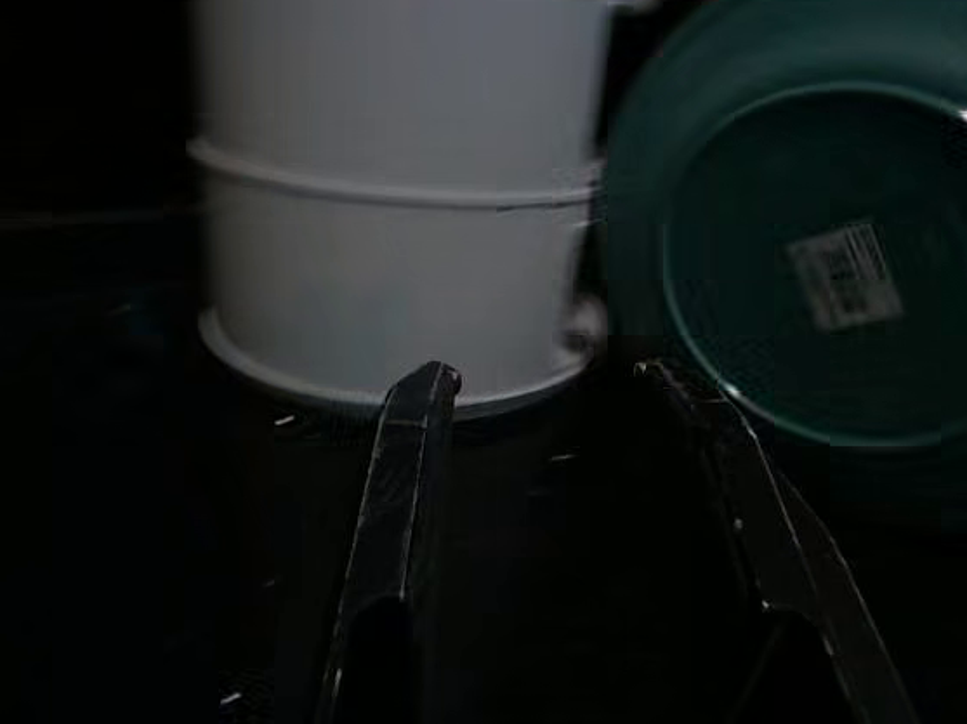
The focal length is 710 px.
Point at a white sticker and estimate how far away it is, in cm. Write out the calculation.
Location: (848, 275)
Endpoints: (826, 231), (861, 326)
Apparent size = sqrt((861 - 826)^2 + (326 - 231)^2) = 101 px
Real size ≈ 3.6 cm
Depth = focal length * real size / apparent size = 710 * 3.6 / 101 = 25.3 cm
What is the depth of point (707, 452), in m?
0.08
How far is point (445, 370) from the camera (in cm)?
10.7
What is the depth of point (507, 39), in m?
0.28
